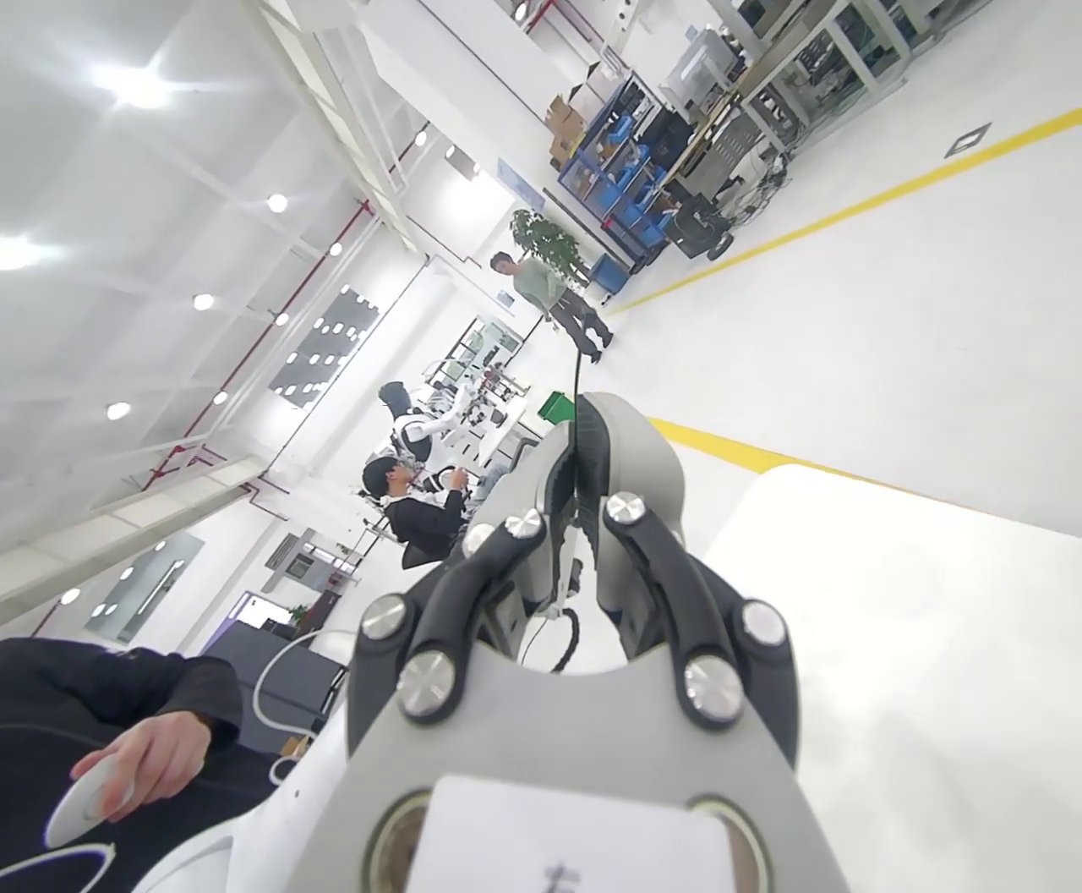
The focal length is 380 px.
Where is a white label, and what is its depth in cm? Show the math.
Pixel: (576, 846)
Edges: (422, 835), (730, 835)
Size in pixels = 730 − 422 = 308 px
Real size ≈ 3.7 cm
Distance from the camera = focal length × real size / size in pixels = 380 × 3.7 / 308 = 4.6 cm
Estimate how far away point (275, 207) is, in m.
4.983
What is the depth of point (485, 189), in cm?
670.0
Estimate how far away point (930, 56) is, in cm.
229.8
